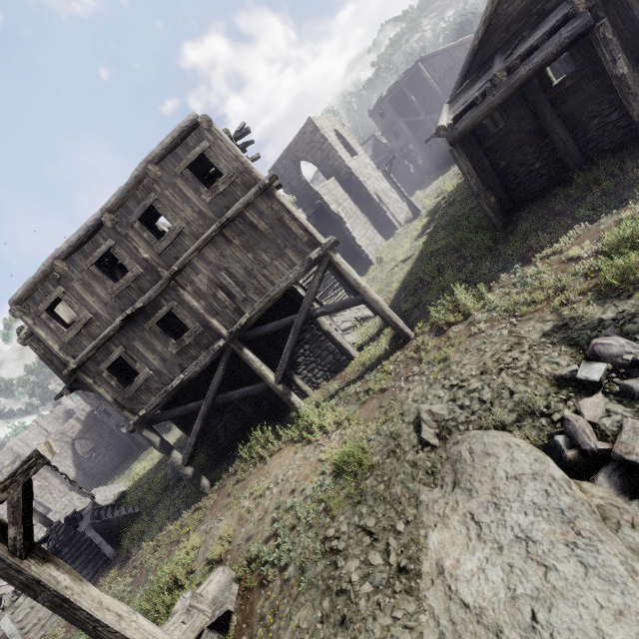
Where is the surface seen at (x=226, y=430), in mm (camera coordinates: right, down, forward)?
(-4109, 4900, 14062)

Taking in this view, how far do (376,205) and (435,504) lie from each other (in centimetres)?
2478

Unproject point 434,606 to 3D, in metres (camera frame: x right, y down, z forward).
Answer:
(1.63, 4.06, 4.52)

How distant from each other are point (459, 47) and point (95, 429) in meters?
57.3

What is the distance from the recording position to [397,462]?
290 inches

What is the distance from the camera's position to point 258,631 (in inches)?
221

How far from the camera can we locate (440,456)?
6.85 meters

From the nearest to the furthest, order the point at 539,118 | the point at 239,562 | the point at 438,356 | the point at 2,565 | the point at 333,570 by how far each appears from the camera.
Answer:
the point at 2,565, the point at 333,570, the point at 239,562, the point at 438,356, the point at 539,118

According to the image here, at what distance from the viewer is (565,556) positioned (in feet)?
12.8

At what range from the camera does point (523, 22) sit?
10867 millimetres

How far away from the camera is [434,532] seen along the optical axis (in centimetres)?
540

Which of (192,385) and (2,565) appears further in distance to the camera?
(192,385)

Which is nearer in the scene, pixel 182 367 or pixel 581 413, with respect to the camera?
pixel 581 413

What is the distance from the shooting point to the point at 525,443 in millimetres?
5555

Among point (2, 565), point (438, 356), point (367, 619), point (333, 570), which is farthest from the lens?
point (438, 356)

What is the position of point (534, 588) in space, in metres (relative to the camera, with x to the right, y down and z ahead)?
(2.63, 3.28, 3.90)

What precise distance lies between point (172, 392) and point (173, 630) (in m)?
7.06

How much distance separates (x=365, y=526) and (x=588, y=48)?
15.7 meters

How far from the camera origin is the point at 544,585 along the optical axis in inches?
152

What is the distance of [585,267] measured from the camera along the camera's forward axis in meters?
7.91

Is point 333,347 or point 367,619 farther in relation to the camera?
point 333,347

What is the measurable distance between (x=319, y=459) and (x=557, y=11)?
15365 mm

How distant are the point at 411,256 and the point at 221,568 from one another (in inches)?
709
